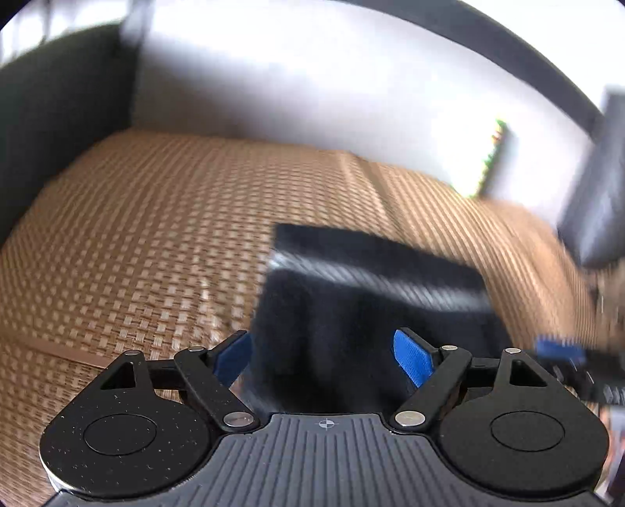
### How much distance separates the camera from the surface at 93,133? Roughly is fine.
374 millimeters

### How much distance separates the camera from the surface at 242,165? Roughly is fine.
435 millimeters

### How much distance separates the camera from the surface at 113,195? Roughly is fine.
307 millimeters

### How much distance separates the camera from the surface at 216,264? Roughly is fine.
286 millimeters

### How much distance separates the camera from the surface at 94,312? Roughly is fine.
209 millimeters

